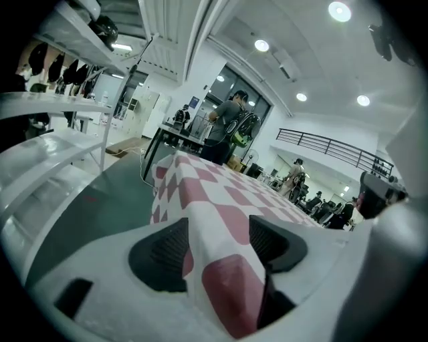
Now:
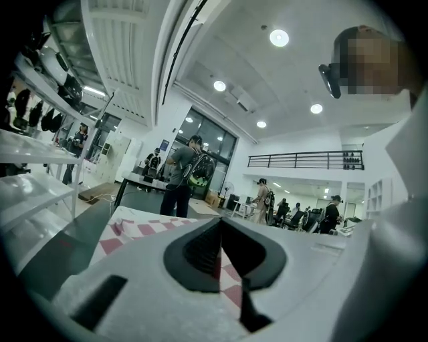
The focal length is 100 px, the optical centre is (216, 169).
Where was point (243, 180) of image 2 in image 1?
[268, 151]
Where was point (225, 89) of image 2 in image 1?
[268, 50]
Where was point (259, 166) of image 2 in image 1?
[289, 142]
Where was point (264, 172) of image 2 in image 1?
[292, 149]
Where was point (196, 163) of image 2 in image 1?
[242, 119]
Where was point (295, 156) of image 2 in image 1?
[329, 142]
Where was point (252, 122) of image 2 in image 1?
[291, 92]
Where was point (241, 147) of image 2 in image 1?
[273, 117]
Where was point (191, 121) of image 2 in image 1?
[222, 80]
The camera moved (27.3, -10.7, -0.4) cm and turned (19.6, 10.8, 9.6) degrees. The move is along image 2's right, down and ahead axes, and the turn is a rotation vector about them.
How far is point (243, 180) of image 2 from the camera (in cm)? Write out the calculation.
Match in image 1: (268, 151)
Lens distortion: small
Corrected for the turn = (268, 151) rotated by (-19.6, -10.8, -9.6) degrees = (245, 179)
Parallax in x = 245 − 243 = 2 px, too small to triangulate
Depth ≈ 662.0 cm
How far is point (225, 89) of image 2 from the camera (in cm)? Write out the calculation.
Match in image 1: (268, 50)
Lens distortion: too large to triangulate
Depth ≈ 401.1 cm
